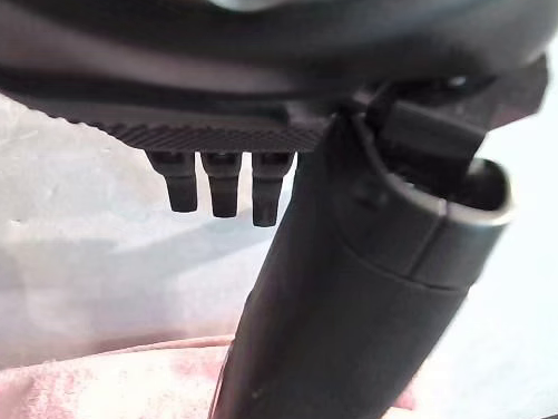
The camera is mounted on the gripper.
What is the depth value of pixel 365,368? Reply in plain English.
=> The camera is 5.6 cm from pixel 365,368.
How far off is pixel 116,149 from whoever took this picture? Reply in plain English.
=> 20.5 cm from the camera.
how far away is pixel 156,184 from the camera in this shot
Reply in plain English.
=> Pixel 156,184 sits about 21.4 cm away.
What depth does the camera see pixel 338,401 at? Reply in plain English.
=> That's 6.1 cm.
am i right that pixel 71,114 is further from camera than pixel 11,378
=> No.
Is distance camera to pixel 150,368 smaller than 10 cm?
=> No.
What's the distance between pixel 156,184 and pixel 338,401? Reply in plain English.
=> It's about 18.6 cm.
